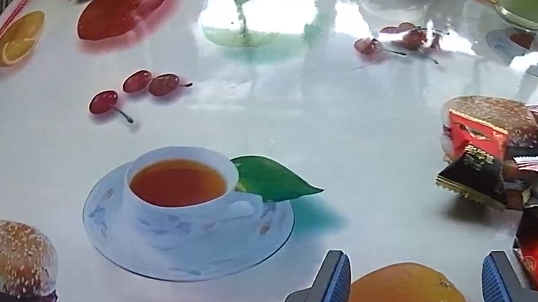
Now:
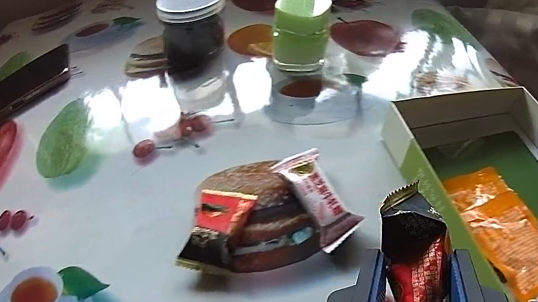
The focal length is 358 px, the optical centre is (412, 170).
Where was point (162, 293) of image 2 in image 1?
[405, 213]
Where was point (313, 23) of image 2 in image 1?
out of view
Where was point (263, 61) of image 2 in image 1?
[481, 3]
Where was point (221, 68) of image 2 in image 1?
out of view
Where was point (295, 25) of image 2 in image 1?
out of view
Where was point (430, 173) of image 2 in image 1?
out of view
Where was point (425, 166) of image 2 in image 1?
out of view
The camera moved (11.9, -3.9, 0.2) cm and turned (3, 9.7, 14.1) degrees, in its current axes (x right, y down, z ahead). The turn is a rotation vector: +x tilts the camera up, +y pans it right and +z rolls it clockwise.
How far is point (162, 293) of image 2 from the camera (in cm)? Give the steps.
Match in image 1: (405, 213)
Lens distortion: too large to triangulate
Depth ≈ 16.2 cm
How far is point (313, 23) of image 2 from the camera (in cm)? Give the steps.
Match in image 1: out of view, so can't triangulate
Depth ≈ 27.7 cm
